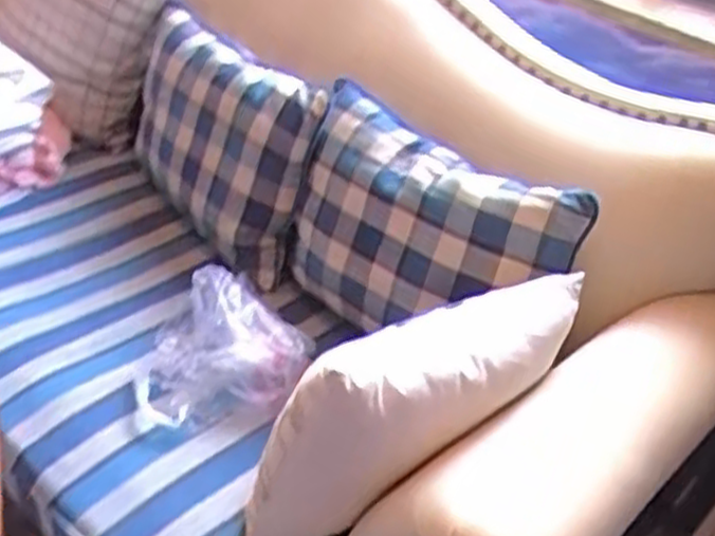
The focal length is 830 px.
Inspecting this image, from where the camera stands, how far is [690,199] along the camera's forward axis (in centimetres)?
101.7

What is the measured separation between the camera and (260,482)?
0.914 meters

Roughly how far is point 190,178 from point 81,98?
0.338m

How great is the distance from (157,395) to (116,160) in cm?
59.7

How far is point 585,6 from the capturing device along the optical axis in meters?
1.239

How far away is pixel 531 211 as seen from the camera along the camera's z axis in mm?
1030

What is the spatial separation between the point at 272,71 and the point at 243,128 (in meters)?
0.099

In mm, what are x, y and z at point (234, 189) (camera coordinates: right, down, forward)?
(-198, -126, 1334)

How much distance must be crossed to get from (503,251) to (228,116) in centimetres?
51.3

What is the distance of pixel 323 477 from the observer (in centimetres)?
84.4

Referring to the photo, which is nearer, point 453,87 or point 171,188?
point 453,87

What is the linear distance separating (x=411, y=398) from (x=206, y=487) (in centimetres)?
39.0

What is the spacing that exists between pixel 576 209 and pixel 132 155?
904mm

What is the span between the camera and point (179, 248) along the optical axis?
141.3cm

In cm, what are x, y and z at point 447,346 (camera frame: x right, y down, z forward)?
(9.4, 8.2, 86.3)

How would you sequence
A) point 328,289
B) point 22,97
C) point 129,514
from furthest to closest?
point 22,97 > point 328,289 > point 129,514

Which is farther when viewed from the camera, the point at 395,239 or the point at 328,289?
the point at 328,289

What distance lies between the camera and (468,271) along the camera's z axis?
3.541 ft

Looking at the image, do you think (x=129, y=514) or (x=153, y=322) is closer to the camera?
(x=129, y=514)

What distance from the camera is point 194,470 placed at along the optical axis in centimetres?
107.0

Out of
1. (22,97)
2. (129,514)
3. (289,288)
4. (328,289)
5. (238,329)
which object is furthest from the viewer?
(22,97)

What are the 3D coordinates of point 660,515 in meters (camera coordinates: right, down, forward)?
(0.558, 0.455, 1.519)

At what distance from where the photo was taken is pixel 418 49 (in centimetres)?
120.2
